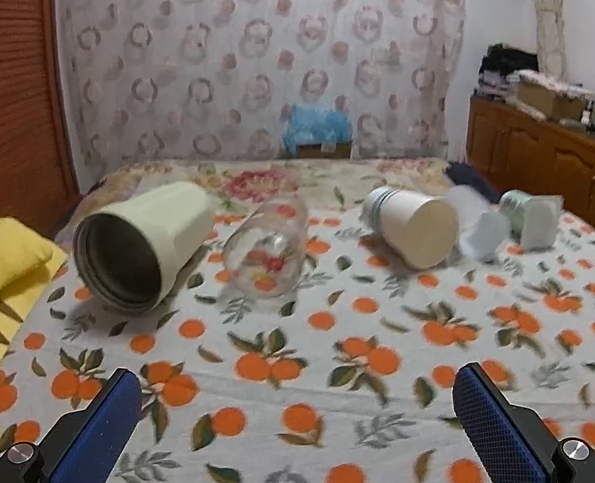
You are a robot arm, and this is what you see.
How far does the camera sit from the pale square-based cup at (x=534, y=216)? Answer in a sentence.
I'd say 0.38 m.
How far does the camera sit from the paper cup at (x=413, y=224)? Answer in a sentence.
I'd say 0.34 m.
How far does the camera sit from the translucent plastic cup at (x=479, y=230)? Answer in a sentence.
I'd say 0.37 m.
How far does the camera sit from point (x=458, y=4)? Answer in a sentence.
I'd say 1.86 m.
How far does the camera sit from the orange-print bedspread at (x=300, y=430)? Answer in a sentence.
I'd say 0.21 m.
How far does the camera sit from point (x=509, y=335)? Answer in a sentence.
I'd say 0.27 m.
please estimate depth for point (x=168, y=21)
Answer in a sentence.
Its depth is about 1.80 m.
